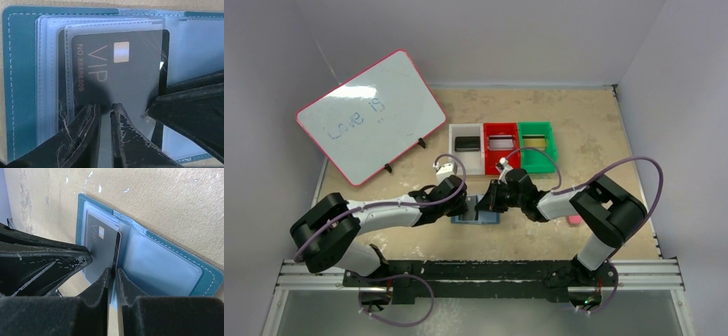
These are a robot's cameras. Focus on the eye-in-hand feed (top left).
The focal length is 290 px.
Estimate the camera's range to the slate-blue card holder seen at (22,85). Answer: 14.6 centimeters or so.
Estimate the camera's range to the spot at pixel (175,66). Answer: 17.0 centimeters or so.
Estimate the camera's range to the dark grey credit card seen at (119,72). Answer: 15.4 centimeters or so.
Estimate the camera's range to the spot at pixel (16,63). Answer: 14.2 centimeters or so.
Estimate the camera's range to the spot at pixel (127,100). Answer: 16.0 centimeters or so.
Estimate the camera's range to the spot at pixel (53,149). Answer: 8.6 centimeters or so.
